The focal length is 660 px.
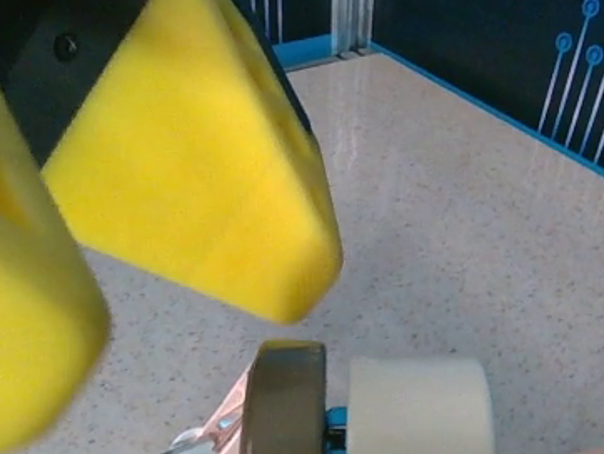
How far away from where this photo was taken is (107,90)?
11.9cm

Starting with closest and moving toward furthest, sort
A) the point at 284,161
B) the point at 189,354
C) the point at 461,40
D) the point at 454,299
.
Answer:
1. the point at 284,161
2. the point at 189,354
3. the point at 454,299
4. the point at 461,40

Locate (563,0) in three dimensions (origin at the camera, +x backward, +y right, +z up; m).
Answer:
(-0.616, 0.249, 0.216)

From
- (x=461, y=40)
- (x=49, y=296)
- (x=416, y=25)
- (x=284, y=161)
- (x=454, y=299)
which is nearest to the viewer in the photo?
(x=49, y=296)

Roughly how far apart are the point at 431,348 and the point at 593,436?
0.11 metres

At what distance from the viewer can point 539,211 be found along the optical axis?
53.8 centimetres

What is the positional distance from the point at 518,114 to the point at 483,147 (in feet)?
0.35

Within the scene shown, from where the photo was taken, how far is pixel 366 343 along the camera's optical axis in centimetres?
41.4

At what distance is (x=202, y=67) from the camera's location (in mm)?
112

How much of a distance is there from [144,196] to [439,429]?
0.234 feet

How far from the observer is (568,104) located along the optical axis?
643 mm

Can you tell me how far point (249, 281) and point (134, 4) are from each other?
51mm

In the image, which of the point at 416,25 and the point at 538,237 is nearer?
the point at 538,237

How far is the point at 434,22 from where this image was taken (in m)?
0.78

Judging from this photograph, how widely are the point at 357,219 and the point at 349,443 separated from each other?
0.46 meters

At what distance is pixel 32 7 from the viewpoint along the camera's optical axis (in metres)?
0.12

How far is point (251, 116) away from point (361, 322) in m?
0.34

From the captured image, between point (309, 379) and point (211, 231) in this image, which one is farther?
point (211, 231)

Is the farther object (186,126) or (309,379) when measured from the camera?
(186,126)

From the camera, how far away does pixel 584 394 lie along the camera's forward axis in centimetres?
37.7

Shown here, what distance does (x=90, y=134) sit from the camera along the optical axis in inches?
4.74

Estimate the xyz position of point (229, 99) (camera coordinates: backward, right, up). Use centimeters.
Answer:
(-11.0, -1.2, 2.1)

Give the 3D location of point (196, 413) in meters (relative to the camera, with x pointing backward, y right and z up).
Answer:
(-0.370, -0.060, -0.106)
